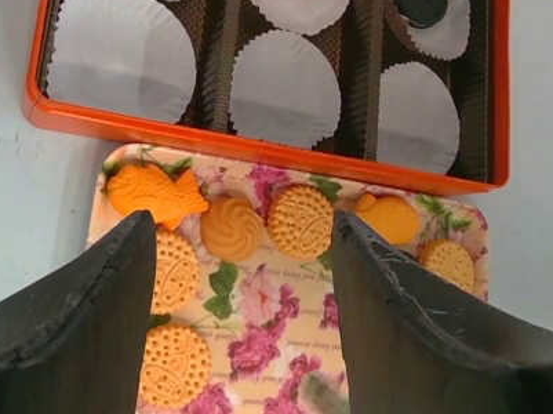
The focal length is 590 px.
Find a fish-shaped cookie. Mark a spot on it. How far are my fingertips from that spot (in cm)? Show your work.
Where the fingertips would meet: at (242, 223), depth: about 14.9 cm
Fish-shaped cookie: at (141, 188), depth: about 34.6 cm
Ahead = object depth - fingertip depth = 34.6 - 14.9 = 19.7 cm
Right of the fingertips: about -6.1 cm
Down from the fingertips: about 0.3 cm
Distance = sqrt(ahead^2 + right^2 + down^2) = sqrt(19.7^2 + (-6.1)^2 + 0.3^2) = 20.6 cm
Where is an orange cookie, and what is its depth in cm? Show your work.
Pixel: (178, 360)
Edges: (170, 409), (182, 326)
Apparent size = sqrt((182 - 170)^2 + (409 - 326)^2) = 84 px
Real size: about 4.8 cm
Depth = focal length * real size / apparent size = 590 * 4.8 / 84 = 33.7 cm
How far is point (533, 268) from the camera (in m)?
0.484
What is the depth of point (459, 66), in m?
0.460
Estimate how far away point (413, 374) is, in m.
0.073
